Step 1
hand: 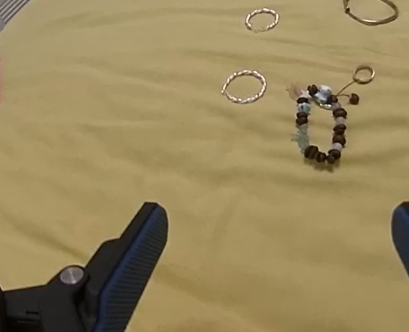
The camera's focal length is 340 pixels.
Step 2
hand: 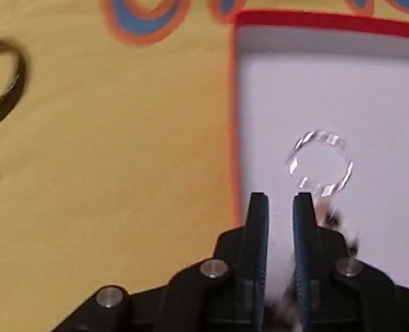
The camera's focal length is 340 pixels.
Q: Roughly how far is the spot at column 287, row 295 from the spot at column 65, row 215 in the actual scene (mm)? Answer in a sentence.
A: The distance from the spot at column 287, row 295 to the spot at column 65, row 215 is 130 mm.
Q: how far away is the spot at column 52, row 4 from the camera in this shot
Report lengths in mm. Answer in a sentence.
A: The distance from the camera to the spot at column 52, row 4 is 256 mm.
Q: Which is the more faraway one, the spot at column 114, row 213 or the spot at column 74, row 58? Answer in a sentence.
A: In terms of distance to the camera, between the spot at column 114, row 213 and the spot at column 74, row 58 the larger belongs to the spot at column 74, row 58.
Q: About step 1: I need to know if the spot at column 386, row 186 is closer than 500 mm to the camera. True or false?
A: true
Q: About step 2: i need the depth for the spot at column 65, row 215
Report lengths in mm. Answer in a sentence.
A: The spot at column 65, row 215 is at a depth of 187 mm.
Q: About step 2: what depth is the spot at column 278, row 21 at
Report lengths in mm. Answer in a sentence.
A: The spot at column 278, row 21 is at a depth of 207 mm.
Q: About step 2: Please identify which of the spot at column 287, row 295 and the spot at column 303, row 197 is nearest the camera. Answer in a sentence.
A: Comparing the spot at column 287, row 295 with the spot at column 303, row 197, the nearer to the camera is the spot at column 303, row 197.
